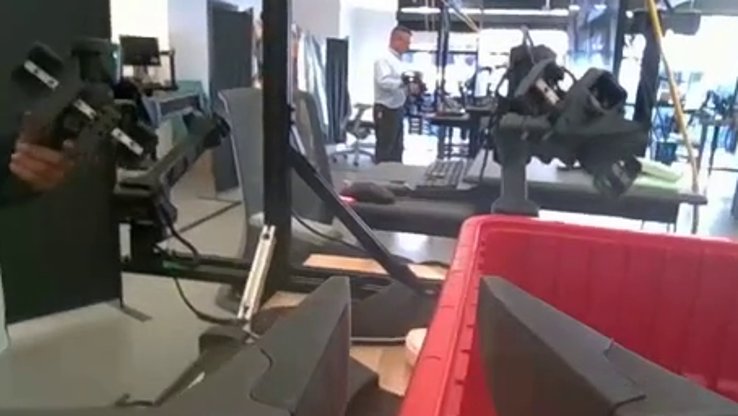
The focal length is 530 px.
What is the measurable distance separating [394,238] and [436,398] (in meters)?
0.964

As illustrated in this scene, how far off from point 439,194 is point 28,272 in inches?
77.58

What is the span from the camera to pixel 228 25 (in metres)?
5.084

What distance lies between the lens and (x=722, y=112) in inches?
194.71

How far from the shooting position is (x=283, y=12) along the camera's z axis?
723 mm

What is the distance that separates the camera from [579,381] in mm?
66

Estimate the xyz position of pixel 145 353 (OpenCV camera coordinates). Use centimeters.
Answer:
(-90.9, 59.1, 213.5)

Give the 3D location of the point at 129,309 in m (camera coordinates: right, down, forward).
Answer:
(-1.147, 0.486, 2.512)

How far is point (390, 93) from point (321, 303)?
16.948ft

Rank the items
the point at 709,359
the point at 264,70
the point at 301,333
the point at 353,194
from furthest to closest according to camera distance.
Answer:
the point at 353,194
the point at 264,70
the point at 709,359
the point at 301,333

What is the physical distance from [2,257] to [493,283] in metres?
2.601

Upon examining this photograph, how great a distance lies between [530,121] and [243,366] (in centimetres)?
57.2

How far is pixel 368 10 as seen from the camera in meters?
5.423

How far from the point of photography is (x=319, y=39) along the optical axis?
555.2 centimetres

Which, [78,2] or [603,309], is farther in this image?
[78,2]

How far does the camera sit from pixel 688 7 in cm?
502.0

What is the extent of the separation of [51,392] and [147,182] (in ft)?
4.726

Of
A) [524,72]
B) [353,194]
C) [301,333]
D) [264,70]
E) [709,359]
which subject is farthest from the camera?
[353,194]

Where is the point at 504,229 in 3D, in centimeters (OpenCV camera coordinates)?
(13.7, 2.2, 53.1)

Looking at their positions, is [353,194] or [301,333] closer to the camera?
[301,333]

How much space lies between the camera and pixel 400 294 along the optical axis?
727mm

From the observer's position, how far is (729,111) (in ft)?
16.114

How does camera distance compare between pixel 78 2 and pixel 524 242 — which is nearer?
pixel 524 242
